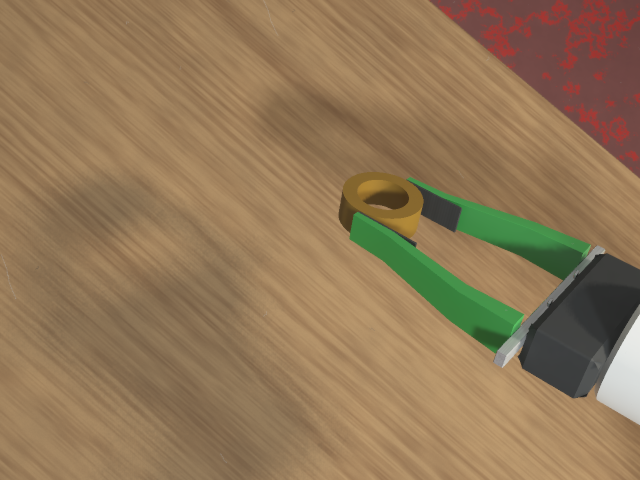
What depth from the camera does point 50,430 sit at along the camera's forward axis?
0.632m

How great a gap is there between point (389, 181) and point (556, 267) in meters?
0.114

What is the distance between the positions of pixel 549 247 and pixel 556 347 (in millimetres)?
94

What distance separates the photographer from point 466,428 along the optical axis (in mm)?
685

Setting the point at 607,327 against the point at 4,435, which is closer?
the point at 607,327

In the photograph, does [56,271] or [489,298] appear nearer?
[489,298]

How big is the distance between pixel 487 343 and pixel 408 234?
0.305 ft

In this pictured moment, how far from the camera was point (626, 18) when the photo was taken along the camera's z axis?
187.1 cm

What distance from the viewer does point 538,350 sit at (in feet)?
1.423

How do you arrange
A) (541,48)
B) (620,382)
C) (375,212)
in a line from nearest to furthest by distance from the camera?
(620,382)
(375,212)
(541,48)

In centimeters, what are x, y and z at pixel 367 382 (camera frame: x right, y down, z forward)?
(3.8, 11.4, 68.1)

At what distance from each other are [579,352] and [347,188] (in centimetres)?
17.2

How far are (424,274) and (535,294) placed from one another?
0.935ft

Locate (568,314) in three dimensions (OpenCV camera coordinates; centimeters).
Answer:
(12.9, 3.9, 44.1)

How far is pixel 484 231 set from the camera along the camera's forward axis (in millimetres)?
522

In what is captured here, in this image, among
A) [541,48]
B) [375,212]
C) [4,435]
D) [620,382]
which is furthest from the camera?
[541,48]

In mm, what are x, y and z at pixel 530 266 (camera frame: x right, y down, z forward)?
(181, 23, 728)

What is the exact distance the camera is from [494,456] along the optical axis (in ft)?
2.242

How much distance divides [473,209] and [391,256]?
67 millimetres

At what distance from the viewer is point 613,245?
2.448 feet

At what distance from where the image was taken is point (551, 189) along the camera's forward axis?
0.749 m

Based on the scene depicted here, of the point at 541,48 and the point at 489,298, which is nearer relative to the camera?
the point at 489,298

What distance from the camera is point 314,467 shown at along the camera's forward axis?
0.658 m
